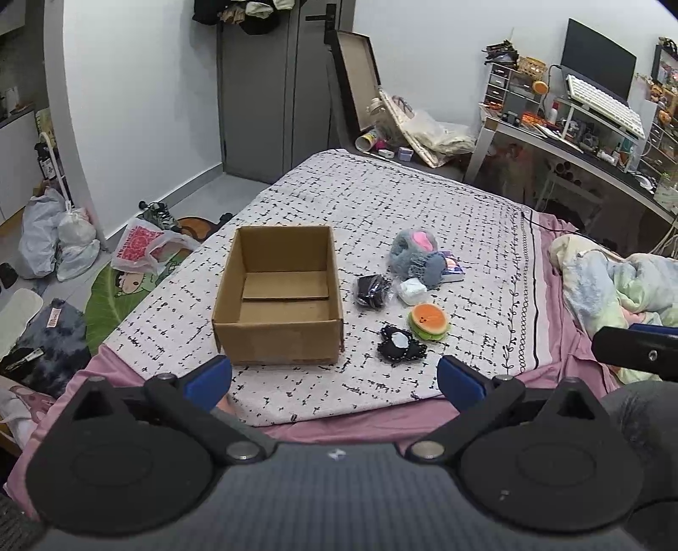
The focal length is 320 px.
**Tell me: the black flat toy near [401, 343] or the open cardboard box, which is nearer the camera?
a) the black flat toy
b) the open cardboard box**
a) the black flat toy

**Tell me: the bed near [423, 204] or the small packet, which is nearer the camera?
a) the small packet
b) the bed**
a) the small packet

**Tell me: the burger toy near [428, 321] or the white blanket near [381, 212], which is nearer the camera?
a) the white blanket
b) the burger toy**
b) the burger toy

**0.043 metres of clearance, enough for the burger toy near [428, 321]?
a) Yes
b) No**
b) No

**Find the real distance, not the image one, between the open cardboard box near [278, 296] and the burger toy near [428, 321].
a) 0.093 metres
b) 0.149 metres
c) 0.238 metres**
c) 0.238 metres

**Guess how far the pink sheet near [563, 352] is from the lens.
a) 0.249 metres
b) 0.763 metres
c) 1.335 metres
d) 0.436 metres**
d) 0.436 metres

